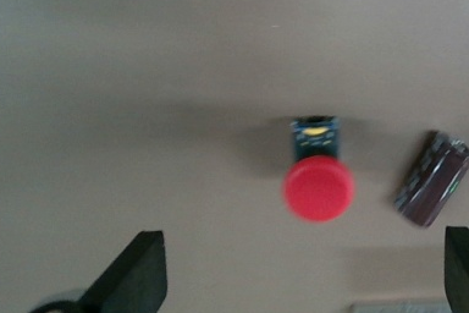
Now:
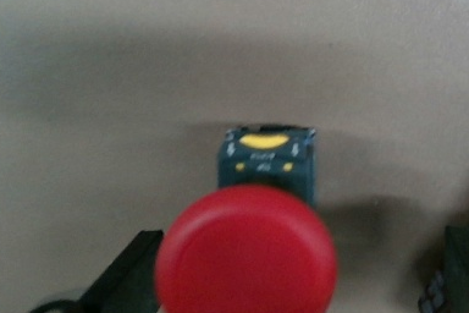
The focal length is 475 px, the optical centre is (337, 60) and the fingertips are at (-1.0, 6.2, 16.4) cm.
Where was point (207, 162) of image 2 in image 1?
[283, 138]
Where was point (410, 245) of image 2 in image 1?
[388, 174]
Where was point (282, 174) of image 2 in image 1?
[325, 146]
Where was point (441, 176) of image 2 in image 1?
[403, 137]
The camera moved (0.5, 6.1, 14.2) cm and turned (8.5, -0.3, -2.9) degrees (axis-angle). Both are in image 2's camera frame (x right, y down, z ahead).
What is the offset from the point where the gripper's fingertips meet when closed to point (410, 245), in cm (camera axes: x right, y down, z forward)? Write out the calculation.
In image 1: (388, 174)
Lens distortion: small
With the camera's turn undone = (388, 174) rotated by (-8.5, 0.3, 2.9) degrees = (385, 255)
Shift in x = 385 − 410 = -25 px
Pixels from centre = 385 − 337 = 48 px
Depth = (focal length × move right − pixels from centre × move ahead) ÷ shift = (475 × 0.5 − 48 × 14.2) ÷ (-25) = (237.5 − 681.6) ÷ (-25) = -444.1 ÷ (-25) = 17.8 cm
Right of the camera = (x − centre x) × depth ÷ focal length = (410 − 337) × 17.8 ÷ 475 = 2.7 cm
Down from the camera = (y − centre y) × depth ÷ focal length = (245 − 60) × 17.8 ÷ 475 = 6.9 cm
Offset = (right, down, depth) − fingertips = (2.7, 6.9, 17.8) − (-1.0, 6.2, 16.4) = (3.7, 0.7, 1.4) cm
Is that point where the fingertips would close? maybe
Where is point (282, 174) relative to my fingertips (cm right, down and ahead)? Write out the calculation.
In image 1: (325, 146)
Lens distortion: small
With the camera's turn undone = (325, 146) rotated by (-8.5, 0.3, 2.9) degrees = (321, 221)
Shift in y = 221 − 174 = 47 px
Pixels from centre = 221 − 60 = 161 px
Depth = (focal length × move down − pixels from centre × move ahead) ÷ shift = (475 × 6.1 − 161 × 14.2) ÷ 47 = (2897.5 − 2286.2) ÷ 47 = 611.3 ÷ 47 = 13.0 cm
Right of the camera = (x − centre x) × depth ÷ focal length = (282 − 337) × 13.0 ÷ 475 = -1.5 cm
Down from the camera = (y − centre y) × depth ÷ focal length = (174 − 60) × 13.0 ÷ 475 = 3.1 cm
Offset = (right, down, depth) − fingertips = (-1.5, 3.1, 13.0) − (-1.0, 6.2, 16.4) = (-0.5, -3.1, -3.4) cm
Is that point where the fingertips would close? no
